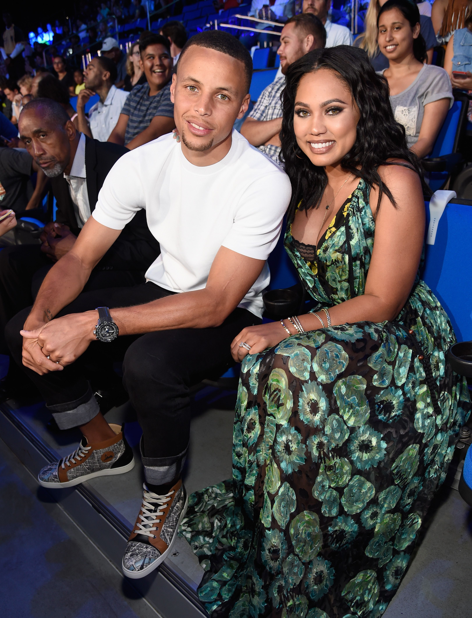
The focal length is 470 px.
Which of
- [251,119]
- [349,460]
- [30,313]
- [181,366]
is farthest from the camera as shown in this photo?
[251,119]

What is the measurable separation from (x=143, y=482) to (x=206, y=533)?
0.22 meters

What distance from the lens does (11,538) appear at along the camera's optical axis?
56.2 inches

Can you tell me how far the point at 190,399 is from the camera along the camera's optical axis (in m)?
1.33

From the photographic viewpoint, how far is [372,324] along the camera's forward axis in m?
1.07

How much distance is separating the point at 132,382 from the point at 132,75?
4981 millimetres

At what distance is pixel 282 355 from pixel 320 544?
0.41 m

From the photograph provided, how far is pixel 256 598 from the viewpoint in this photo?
1.03m

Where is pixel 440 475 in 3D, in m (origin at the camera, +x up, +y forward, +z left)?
(-0.42, 1.20, -0.52)

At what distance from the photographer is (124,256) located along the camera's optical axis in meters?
1.73

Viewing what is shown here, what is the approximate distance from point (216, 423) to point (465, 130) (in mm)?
2011

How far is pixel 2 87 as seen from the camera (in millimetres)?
7262

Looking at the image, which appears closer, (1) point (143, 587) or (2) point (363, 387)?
(2) point (363, 387)

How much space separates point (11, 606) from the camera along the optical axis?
4.01ft

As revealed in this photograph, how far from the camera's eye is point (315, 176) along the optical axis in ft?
4.58

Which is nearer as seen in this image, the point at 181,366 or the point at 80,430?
the point at 181,366

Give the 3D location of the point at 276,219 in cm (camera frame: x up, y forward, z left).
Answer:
(24, 129, -11)

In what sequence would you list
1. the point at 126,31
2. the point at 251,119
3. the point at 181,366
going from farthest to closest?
the point at 126,31 → the point at 251,119 → the point at 181,366

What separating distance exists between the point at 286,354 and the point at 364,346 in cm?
17

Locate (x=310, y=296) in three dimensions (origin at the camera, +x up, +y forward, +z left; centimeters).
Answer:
(4, 159, -25)

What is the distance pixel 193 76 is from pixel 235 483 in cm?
110

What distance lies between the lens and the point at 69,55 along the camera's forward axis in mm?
9727

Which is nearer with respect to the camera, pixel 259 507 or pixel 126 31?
pixel 259 507
